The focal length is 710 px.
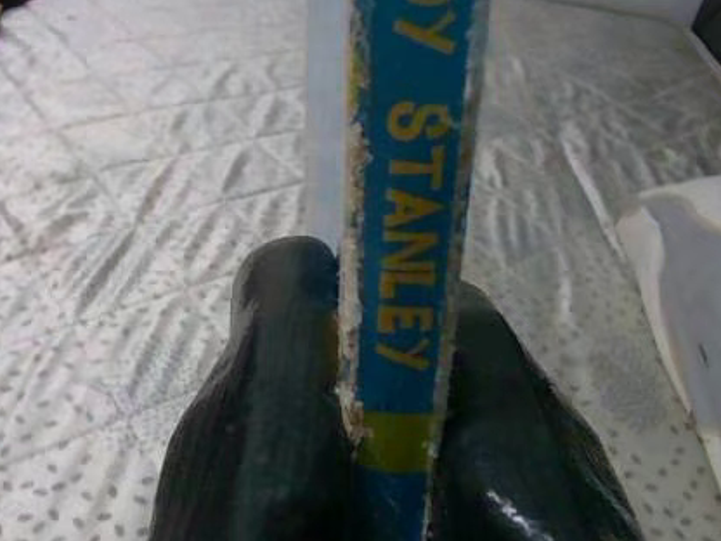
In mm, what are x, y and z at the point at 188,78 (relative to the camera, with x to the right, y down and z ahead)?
(-222, -246, 881)

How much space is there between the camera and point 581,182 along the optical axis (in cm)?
86.8

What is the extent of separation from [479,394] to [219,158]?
723mm

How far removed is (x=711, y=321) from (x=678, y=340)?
0.04m

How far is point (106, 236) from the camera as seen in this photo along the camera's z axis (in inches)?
24.72

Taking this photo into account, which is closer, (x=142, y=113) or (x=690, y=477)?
(x=690, y=477)

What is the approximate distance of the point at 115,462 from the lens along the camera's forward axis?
46.3 cm

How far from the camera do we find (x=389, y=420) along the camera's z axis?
0.06 m

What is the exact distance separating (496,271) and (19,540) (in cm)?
47.4

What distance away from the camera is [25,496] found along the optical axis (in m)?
0.43

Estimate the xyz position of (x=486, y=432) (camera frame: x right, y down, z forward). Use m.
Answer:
(0.011, 0.014, 0.064)

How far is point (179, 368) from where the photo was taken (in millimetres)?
531

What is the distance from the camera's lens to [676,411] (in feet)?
2.01

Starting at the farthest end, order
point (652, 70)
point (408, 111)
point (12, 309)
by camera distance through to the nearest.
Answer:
point (652, 70), point (12, 309), point (408, 111)

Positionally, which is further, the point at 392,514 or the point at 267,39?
the point at 267,39

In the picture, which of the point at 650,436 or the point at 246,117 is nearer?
the point at 650,436

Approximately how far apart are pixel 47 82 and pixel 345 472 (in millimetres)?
876

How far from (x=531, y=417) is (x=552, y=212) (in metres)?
0.77

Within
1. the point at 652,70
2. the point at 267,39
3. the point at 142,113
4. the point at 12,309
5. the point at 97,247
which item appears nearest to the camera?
the point at 12,309

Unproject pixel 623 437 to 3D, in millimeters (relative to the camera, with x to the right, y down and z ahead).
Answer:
(206, 132, 577)

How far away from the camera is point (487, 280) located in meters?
0.69

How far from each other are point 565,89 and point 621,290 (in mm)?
451

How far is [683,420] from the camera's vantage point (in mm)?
608
